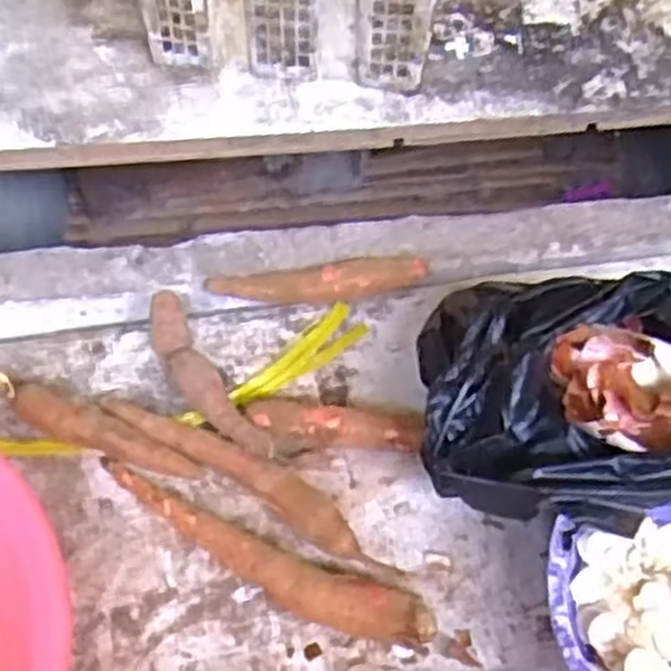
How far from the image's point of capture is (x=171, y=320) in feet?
2.472

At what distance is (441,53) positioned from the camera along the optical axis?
1.042 m

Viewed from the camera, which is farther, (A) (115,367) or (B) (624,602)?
(A) (115,367)

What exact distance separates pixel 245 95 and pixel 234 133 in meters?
0.074

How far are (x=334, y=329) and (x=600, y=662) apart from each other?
35.6cm

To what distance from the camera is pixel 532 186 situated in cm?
187.8

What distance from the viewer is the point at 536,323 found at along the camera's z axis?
613mm

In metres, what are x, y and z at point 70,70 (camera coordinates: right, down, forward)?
(-0.298, -0.298, 0.994)

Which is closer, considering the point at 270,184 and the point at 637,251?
the point at 637,251

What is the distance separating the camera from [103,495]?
2.203 feet

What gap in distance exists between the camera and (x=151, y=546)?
25.41 inches

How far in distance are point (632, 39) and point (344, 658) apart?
0.814m

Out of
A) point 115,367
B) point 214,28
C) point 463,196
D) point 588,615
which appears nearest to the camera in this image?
point 588,615

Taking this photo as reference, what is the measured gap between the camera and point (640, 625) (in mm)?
561

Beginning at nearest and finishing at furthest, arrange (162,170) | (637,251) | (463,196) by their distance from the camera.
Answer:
(637,251) → (162,170) → (463,196)

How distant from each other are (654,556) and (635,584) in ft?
0.098

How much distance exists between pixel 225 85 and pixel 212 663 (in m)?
0.636

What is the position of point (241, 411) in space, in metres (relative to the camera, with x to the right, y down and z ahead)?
(-0.074, 0.060, 0.692)

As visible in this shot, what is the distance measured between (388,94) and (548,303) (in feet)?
1.405

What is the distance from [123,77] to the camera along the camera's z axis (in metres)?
0.991

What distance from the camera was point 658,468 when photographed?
1.940 ft

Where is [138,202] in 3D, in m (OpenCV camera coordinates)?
(-0.381, -0.257, 1.707)

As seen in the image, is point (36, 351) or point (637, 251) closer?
point (36, 351)
